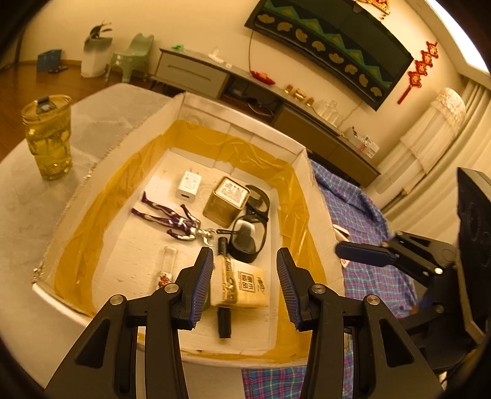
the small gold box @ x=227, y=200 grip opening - 4.4 cm.
